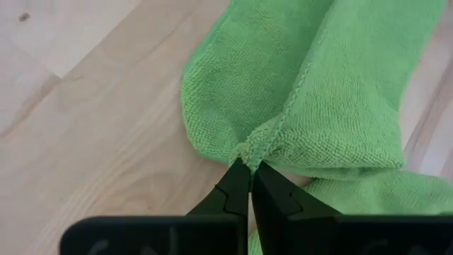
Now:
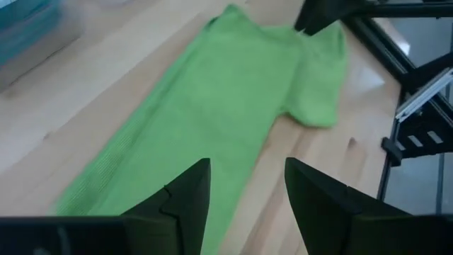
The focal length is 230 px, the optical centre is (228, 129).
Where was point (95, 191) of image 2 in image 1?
[226, 57]
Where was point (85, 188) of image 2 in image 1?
[213, 52]
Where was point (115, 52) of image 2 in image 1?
out of view
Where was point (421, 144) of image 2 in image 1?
out of view
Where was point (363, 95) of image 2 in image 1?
out of view
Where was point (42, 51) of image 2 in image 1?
out of view
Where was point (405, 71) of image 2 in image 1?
out of view
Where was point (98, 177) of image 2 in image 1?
[226, 39]
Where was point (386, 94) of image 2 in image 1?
out of view
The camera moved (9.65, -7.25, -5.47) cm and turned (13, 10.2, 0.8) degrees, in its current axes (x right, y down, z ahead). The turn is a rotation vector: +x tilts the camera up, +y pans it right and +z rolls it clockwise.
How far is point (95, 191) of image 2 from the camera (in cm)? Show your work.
In image 1: (226, 57)
Lens distortion: small
Corrected for the turn = (226, 57) rotated by (-13, -10.2, -0.8) degrees = (185, 111)
Shift in x = 185 - 95 = 90 px
Pixels from centre = 185 - 228 = -43 px
Depth = (focal length * move right - pixels from centre * move ahead) / shift = (230 * 9.65 - (-43) * (-5.47)) / 90 = (2219.5 - 235.21) / 90 = 1984.29 / 90 = 22.0 cm
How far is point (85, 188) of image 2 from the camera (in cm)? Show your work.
In image 1: (213, 52)
Lens distortion: small
Corrected for the turn = (213, 52) rotated by (-13, -10.2, -0.8) degrees = (172, 106)
Shift in x = 172 - 85 = 87 px
Pixels from centre = 172 - 228 = -56 px
Depth = (focal length * move right - pixels from centre * move ahead) / shift = (230 * 9.65 - (-56) * (-5.47)) / 87 = (2219.5 - 306.32) / 87 = 1913.18 / 87 = 22.0 cm
